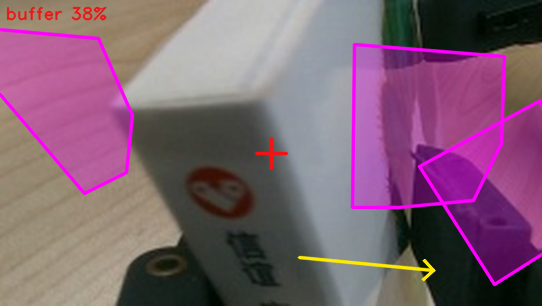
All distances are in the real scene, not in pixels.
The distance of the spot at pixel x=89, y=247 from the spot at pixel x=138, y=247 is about 1.4 cm.
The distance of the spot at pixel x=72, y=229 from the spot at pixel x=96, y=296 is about 2.3 cm.
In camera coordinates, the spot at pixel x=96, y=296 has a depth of 13.4 cm.
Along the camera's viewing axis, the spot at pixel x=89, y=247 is 14.3 cm out.
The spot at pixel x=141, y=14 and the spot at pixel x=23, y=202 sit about 11.3 cm from each other.
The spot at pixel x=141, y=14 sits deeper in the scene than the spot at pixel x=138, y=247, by 7.8 cm.
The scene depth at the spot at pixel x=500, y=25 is 15.8 cm.
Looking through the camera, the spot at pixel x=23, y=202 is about 14.5 cm away.
